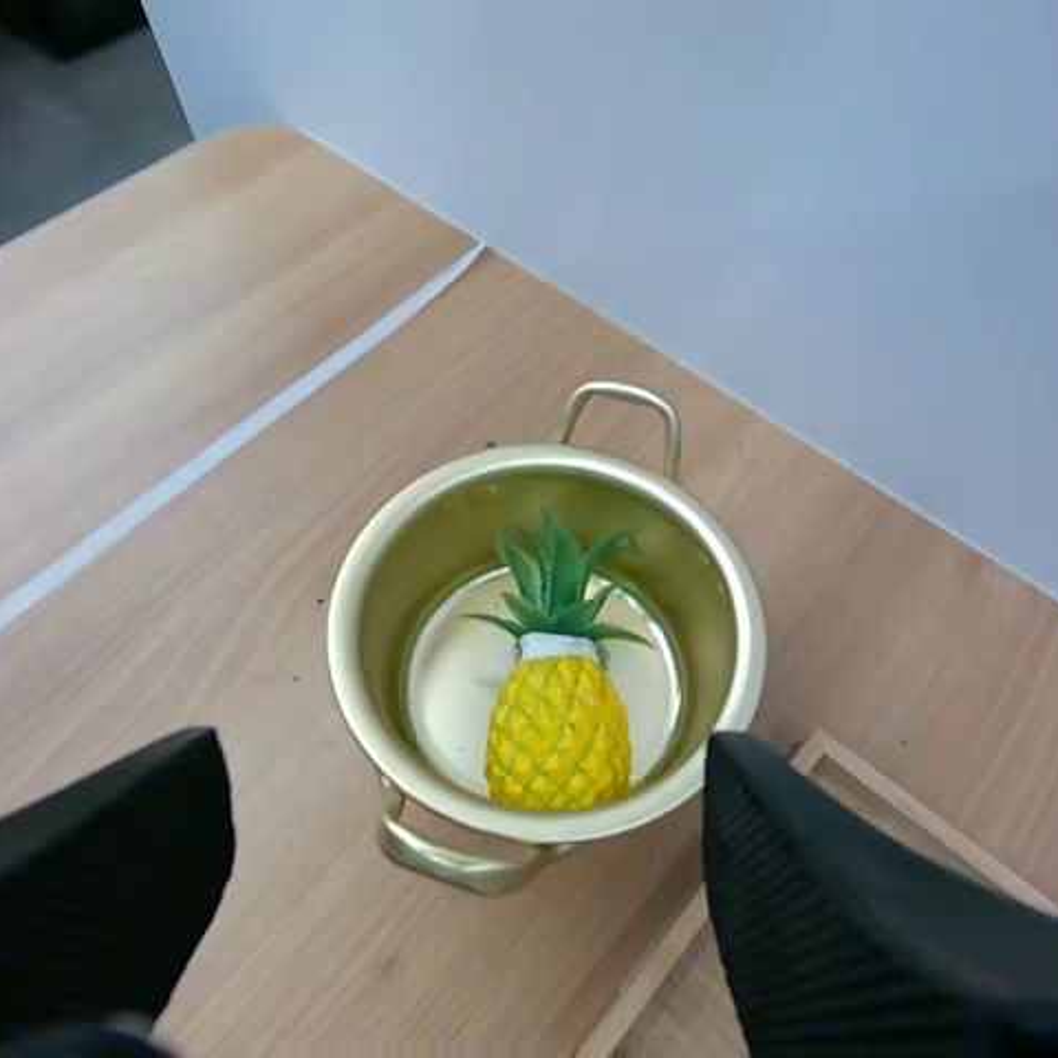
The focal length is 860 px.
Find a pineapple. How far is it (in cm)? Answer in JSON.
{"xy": [560, 737], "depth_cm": 31.6}
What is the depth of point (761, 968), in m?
0.089
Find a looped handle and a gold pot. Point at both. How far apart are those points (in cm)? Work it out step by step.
Looped handle: at (618, 391), depth ≈ 36.6 cm
Gold pot: at (417, 671), depth ≈ 37.9 cm
Difference in the image plane ≈ 15.0 cm
Depth difference = 37.9 − 36.6 = 1.3 cm
Distance = √(difference in the image plane² + depth difference²) = √(15.0² + 1.3²) = 15.1 cm
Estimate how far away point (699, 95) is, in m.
0.372
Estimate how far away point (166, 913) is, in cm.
9.8
